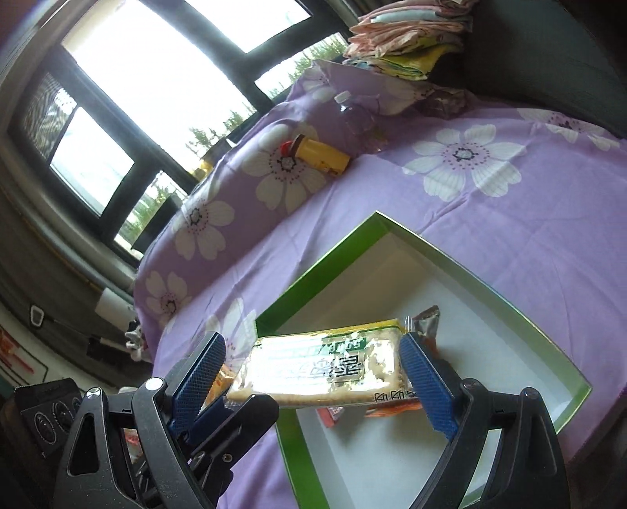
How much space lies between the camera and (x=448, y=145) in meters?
0.366

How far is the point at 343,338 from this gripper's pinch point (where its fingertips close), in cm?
1.7

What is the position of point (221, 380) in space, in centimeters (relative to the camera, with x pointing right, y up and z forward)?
(-13.8, -17.2, 32.3)

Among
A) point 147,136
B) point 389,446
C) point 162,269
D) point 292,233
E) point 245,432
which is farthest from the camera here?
point 147,136

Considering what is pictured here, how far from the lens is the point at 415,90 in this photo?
0.445m

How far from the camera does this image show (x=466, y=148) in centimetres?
33.4

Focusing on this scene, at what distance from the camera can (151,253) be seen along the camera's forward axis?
683 millimetres

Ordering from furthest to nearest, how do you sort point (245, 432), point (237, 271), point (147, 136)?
point (147, 136) > point (237, 271) > point (245, 432)

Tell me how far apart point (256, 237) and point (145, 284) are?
1.494 ft

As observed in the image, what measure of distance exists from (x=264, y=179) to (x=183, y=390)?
0.588 metres

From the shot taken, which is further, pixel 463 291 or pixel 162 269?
pixel 162 269

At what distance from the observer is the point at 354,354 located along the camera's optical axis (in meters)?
0.119

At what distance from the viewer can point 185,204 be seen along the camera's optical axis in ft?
2.152

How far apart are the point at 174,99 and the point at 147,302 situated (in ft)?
3.427

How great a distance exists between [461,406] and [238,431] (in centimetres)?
9.2

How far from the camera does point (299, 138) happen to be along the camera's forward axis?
510 millimetres

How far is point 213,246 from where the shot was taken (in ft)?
2.099

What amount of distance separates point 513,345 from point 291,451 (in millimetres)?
207

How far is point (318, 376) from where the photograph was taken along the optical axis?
117 millimetres

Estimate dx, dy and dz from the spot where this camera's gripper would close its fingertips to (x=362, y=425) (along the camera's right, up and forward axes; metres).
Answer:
(0.048, -0.115, 0.065)

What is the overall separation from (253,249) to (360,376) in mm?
508

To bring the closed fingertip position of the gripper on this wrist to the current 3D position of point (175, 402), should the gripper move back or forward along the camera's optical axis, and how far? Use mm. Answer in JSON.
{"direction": "back", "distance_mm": 68}

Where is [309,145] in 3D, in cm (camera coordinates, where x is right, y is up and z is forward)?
(-0.4, 28.8, 51.6)

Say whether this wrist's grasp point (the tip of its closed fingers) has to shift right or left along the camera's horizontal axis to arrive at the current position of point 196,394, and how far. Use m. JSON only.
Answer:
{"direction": "left", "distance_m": 0.045}

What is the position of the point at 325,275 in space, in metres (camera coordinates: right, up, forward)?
(0.017, -0.009, 0.285)

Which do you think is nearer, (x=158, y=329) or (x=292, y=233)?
(x=292, y=233)
